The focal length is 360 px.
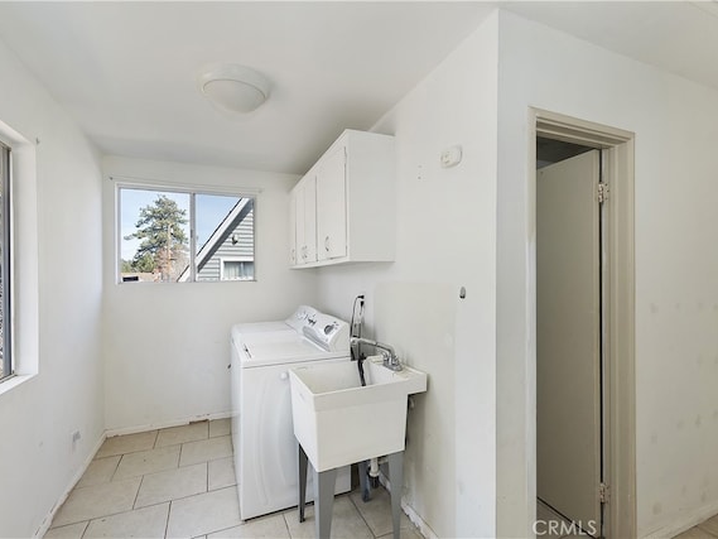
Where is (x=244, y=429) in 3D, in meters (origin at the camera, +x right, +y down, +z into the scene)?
(-0.66, 0.93, 2.11)

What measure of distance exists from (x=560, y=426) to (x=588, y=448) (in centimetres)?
20

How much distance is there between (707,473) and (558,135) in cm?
209

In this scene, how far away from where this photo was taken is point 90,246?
9.39 feet

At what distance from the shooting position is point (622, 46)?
160 cm

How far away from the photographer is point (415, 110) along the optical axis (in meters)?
2.01

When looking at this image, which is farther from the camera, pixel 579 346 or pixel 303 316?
pixel 303 316

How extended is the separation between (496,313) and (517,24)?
1189 mm

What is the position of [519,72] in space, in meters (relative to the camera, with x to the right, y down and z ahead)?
(0.67, -0.81, 1.45)

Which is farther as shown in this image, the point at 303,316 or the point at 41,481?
the point at 303,316

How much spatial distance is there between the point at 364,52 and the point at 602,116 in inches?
46.1

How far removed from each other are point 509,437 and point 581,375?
33.7 inches

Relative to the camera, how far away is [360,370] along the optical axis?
2250 millimetres

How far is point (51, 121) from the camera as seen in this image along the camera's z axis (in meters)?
2.16

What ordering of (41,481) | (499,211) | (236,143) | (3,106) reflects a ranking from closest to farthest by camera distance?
(499,211) < (3,106) < (41,481) < (236,143)

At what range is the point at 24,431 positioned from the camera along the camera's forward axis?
5.98 ft

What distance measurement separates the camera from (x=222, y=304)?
3.61 metres

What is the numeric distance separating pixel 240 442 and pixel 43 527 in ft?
3.45

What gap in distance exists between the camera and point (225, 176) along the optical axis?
359 centimetres

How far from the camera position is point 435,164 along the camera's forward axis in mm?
1822

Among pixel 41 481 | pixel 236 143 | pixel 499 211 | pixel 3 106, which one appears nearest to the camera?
pixel 499 211

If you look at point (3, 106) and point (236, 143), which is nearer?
point (3, 106)

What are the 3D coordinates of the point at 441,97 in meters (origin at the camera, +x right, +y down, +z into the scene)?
(0.42, -0.86, 1.79)
